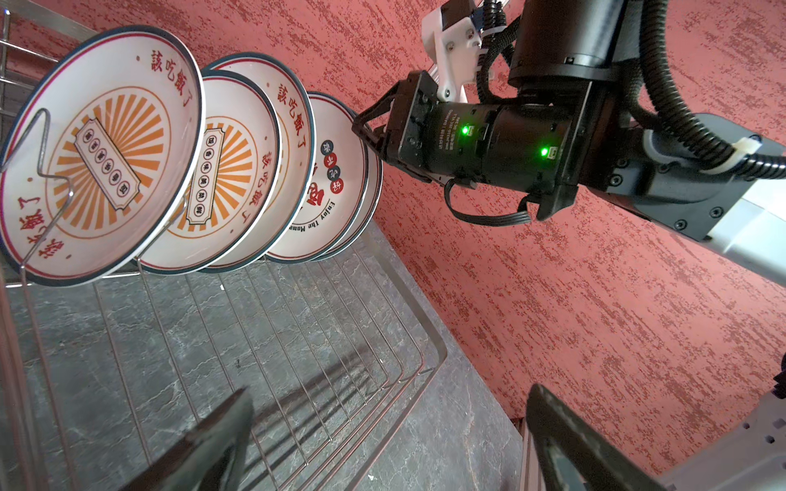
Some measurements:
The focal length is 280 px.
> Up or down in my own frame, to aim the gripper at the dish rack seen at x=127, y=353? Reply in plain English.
In the tool frame, the vertical direction toward the dish rack seen at x=127, y=353 is down.
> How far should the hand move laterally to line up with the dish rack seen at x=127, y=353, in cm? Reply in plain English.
For the fingers to line up with the dish rack seen at x=127, y=353, the hand should shift 20.1 cm left.
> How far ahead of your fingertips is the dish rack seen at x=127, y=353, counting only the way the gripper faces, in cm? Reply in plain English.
Along where the gripper points, the separation between its tips and the dish rack seen at x=127, y=353 is 9.6 cm.
